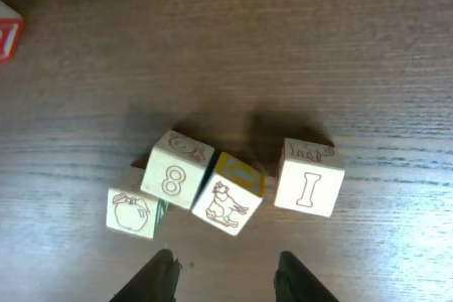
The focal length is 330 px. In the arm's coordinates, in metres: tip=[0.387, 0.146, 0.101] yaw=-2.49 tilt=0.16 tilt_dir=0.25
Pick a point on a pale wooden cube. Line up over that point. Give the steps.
Pale wooden cube: at (230, 199)
Going straight down, the gripper lands at: (251, 139)
Gap right in the image ≈ -0.009 m
Gap up in the image ≈ -0.025 m
Image right, in the arm's axes = (cos(yaw), sin(yaw)) = (cos(-2.49), sin(-2.49)) = (-0.795, -0.606)
Image up, in the arm's axes = (-sin(yaw), cos(yaw)) = (0.606, -0.795)
Move = gap right × image right + gap up × image up = -0.009 × (-0.795, -0.606) + (-0.025) × (0.606, -0.795) = (-0.008, 0.025) m
New position = tip + move = (0.387, 0.146) + (-0.008, 0.025) = (0.379, 0.171) m
Distance to move = √((-0.008)² + 0.025²) = 0.026 m
Already lined up (within 0.02 m)? 0.026 ≥ 0.02, so no
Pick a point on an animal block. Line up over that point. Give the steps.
Animal block: at (180, 154)
Going straight down, the gripper lands at: (251, 139)
Gap right in the image ≈ -0.036 m
Gap up in the image ≈ -0.001 m
Image right, in the arm's axes = (cos(yaw), sin(yaw)) = (cos(-2.49), sin(-2.49)) = (-0.795, -0.606)
Image up, in the arm's axes = (-sin(yaw), cos(yaw)) = (0.606, -0.795)
Move = gap right × image right + gap up × image up = -0.036 × (-0.795, -0.606) + (-0.001) × (0.606, -0.795) = (0.028, 0.023) m
New position = tip + move = (0.387, 0.146) + (0.028, 0.023) = (0.415, 0.169) m
Distance to move = √(0.028² + 0.023²) = 0.036 m
Already lined up (within 0.02 m)? 0.036 ≥ 0.02, so no
